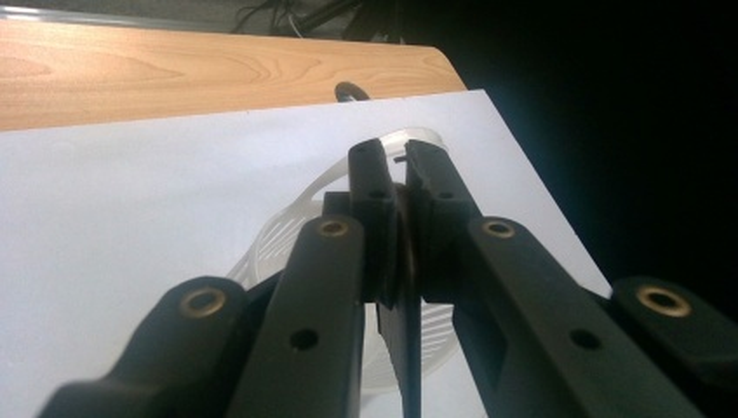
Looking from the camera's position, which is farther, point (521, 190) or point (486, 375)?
point (521, 190)

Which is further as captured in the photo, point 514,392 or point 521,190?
point 521,190

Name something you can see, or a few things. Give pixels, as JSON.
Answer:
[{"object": "basket", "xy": [288, 227]}]

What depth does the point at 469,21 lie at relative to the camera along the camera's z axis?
1.169m

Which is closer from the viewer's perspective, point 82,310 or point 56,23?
point 82,310

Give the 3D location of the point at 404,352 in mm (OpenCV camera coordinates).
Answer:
(9, 36, 96)

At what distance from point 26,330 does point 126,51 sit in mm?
211

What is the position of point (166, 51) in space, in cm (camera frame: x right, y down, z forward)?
(-16.6, -12.9, 30.7)

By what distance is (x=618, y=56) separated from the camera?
0.910m

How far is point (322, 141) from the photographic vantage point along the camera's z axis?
0.332m

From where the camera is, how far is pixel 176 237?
22.8 centimetres

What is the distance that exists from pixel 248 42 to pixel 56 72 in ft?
0.531

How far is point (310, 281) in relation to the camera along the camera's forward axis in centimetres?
6.6

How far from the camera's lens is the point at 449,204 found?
8.5 centimetres

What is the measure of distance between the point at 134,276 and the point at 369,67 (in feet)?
1.170

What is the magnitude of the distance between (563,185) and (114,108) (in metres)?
1.100

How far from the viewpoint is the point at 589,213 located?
3.463 feet

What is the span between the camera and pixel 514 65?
3.592 ft
